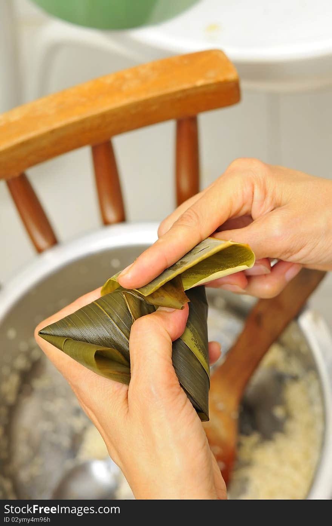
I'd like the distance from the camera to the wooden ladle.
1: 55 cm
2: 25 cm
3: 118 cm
1
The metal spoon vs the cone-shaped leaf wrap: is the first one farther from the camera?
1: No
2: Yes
2
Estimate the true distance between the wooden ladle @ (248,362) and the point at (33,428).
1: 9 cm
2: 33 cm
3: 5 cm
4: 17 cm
4
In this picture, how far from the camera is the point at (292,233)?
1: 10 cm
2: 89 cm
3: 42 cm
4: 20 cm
3
